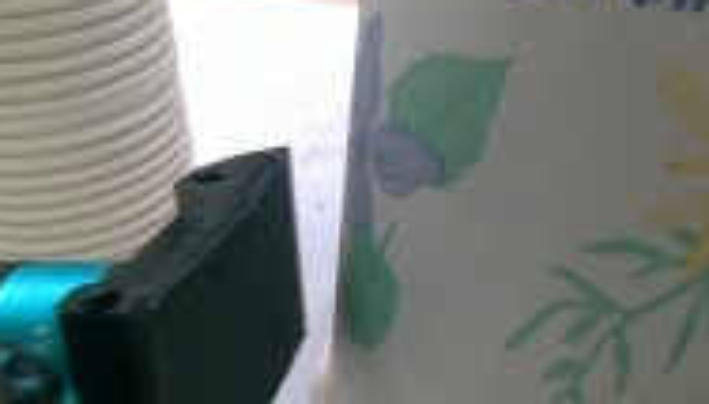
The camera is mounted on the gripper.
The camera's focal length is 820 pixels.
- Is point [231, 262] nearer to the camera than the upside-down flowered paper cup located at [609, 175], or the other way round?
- Comparing the upside-down flowered paper cup located at [609, 175] with point [231, 262], the nearer to the camera is the upside-down flowered paper cup located at [609, 175].
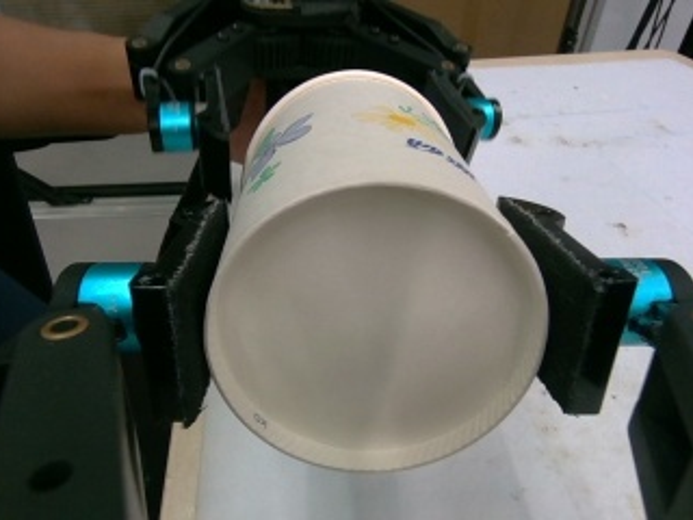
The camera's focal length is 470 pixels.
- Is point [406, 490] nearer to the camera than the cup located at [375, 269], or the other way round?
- Comparing the cup located at [375, 269] with point [406, 490], the nearer to the camera is the cup located at [375, 269].
